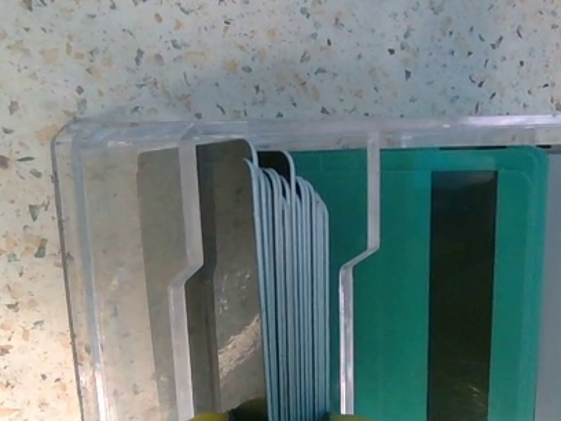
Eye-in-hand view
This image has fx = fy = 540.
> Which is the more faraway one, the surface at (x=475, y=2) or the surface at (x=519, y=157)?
the surface at (x=475, y=2)
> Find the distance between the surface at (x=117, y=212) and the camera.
around 12.9 cm
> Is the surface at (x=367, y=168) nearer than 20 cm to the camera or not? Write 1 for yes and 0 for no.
1
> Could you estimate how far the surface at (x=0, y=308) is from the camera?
around 12.0 cm
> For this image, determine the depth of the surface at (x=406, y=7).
around 16.0 cm
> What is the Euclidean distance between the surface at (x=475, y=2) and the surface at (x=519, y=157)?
around 7.7 cm
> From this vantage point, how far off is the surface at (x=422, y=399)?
around 11.3 cm
